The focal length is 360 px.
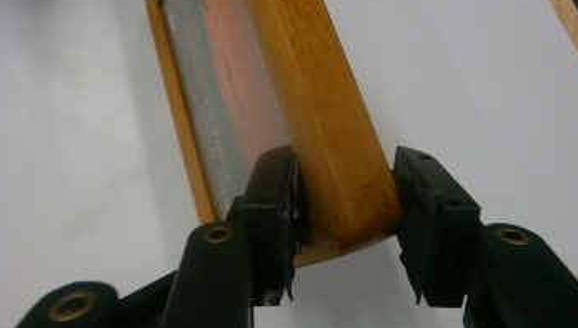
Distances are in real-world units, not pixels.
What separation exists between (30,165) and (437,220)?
0.650ft

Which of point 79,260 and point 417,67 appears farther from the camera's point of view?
point 417,67

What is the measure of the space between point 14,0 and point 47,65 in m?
0.046

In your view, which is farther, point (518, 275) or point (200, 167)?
point (200, 167)

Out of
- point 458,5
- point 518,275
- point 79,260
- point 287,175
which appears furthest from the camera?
point 458,5

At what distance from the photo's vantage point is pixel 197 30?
16.7 centimetres

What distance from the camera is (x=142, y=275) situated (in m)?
0.183

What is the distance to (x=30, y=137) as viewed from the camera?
192mm

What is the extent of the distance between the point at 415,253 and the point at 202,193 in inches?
5.18

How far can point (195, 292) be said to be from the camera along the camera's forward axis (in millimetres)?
58

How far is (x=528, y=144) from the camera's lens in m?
0.249

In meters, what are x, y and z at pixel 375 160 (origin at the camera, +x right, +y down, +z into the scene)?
(0.022, -0.001, 0.092)

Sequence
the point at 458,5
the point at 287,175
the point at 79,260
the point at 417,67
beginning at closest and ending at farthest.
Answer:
the point at 287,175 < the point at 79,260 < the point at 417,67 < the point at 458,5

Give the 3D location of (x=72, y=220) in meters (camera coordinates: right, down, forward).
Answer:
(-0.107, 0.028, 0.184)

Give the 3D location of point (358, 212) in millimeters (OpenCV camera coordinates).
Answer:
(17, 12, 86)

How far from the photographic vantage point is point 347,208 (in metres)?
0.086

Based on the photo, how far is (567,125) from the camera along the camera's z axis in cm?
26.1

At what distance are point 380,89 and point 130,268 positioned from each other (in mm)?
182

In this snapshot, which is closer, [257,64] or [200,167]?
[257,64]

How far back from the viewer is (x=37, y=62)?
8.05 inches

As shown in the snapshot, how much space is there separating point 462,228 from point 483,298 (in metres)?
0.014

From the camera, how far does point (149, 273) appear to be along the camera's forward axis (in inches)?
7.21
